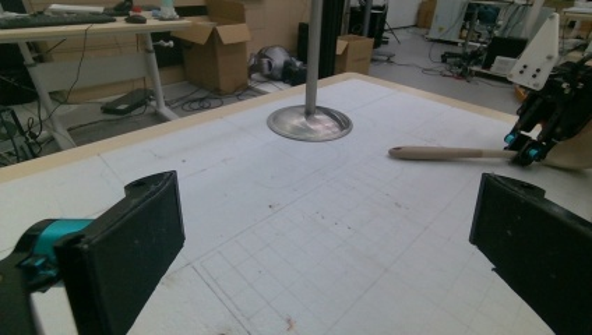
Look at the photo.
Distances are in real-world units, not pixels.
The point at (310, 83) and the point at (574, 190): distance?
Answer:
395 mm
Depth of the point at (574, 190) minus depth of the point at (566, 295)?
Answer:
332 mm
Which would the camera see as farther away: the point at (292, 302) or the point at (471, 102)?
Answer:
The point at (471, 102)
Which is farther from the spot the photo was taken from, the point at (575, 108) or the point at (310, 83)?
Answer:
The point at (310, 83)
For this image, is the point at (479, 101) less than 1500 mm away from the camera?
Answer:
No
